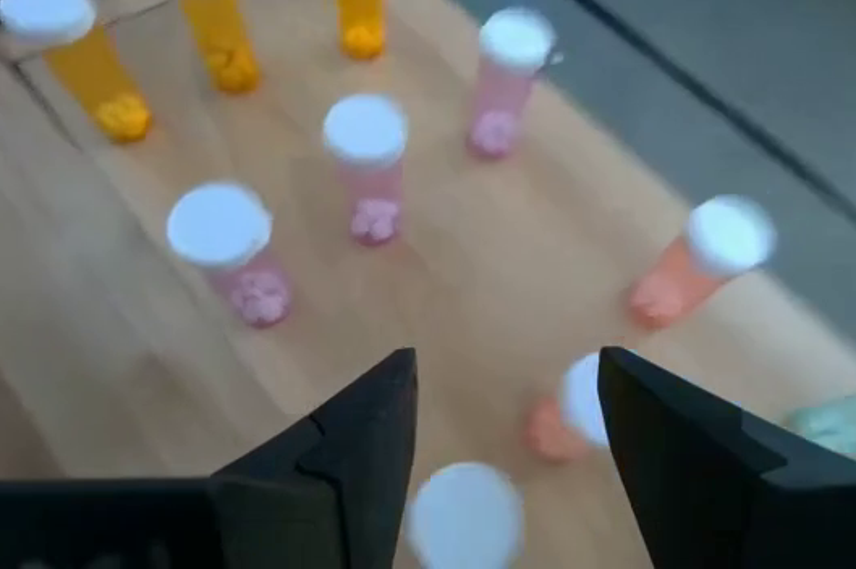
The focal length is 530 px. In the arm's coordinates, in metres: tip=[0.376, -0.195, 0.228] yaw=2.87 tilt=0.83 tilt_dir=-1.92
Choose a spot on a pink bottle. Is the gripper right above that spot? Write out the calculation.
Pink bottle: pixel (220, 220)
Spot straight below the gripper: (476, 443)
Error right in the picture ~ -0.079 m
Error up in the picture ~ 0.050 m
Picture right, in the arm's axes = (cos(yaw), sin(yaw)) = (cos(2.87), sin(2.87)) = (-0.963, 0.268)
Picture up, in the arm's axes = (-sin(yaw), cos(yaw)) = (-0.268, -0.963)
Move = error right * picture right + error up * picture up = -0.079 * (-0.963, 0.268) + 0.050 * (-0.268, -0.963) = (0.063, -0.069) m
New position = tip + move = (0.376, -0.195) + (0.063, -0.069) = (0.439, -0.264) m
Length of the move = sqrt(0.063**2 + (-0.069)**2) = 0.093 m
Lined up (within 0.02 m)? 0.093 >= 0.02, so no
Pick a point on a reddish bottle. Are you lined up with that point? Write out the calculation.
Reddish bottle: pixel (724, 244)
Spot straight below the gripper: (476, 443)
Error right in the picture ~ 0.074 m
Error up in the picture ~ 0.052 m
Picture right, in the arm's axes = (cos(yaw), sin(yaw)) = (cos(2.87), sin(2.87)) = (-0.963, 0.268)
Picture up, in the arm's axes = (-sin(yaw), cos(yaw)) = (-0.268, -0.963)
Move = error right * picture right + error up * picture up = 0.074 * (-0.963, 0.268) + 0.052 * (-0.268, -0.963) = (-0.085, -0.030) m
New position = tip + move = (0.376, -0.195) + (-0.085, -0.030) = (0.291, -0.225) m
Length of the move = sqrt((-0.085)**2 + (-0.030)**2) = 0.090 m
Lined up (within 0.02 m)? 0.090 >= 0.02, so no
